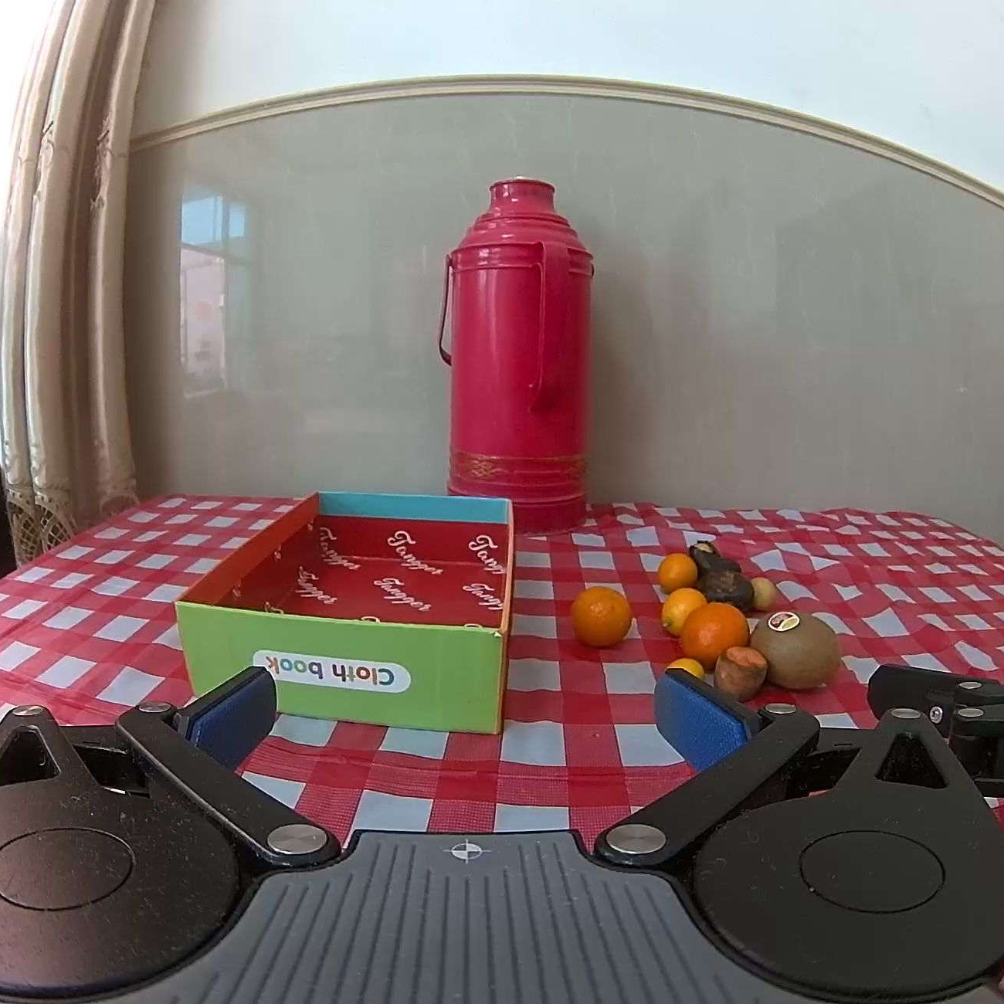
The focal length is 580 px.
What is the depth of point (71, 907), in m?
0.040
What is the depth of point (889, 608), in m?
0.361
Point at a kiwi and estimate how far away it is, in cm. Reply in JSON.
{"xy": [799, 646], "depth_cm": 27.1}
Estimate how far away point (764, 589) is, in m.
0.377
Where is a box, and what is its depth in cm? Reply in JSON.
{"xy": [374, 605], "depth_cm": 39.2}
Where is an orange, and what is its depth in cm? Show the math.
Position in the image: (598, 612)
Endpoints: (596, 586), (606, 646)
Span in the image = √((606 - 596)² + (646 - 586)²) = 61 px
Actual span ≈ 3.7 cm
Depth = focal length × actual span / span in the image = 580 × 3.7 / 61 = 35.2 cm
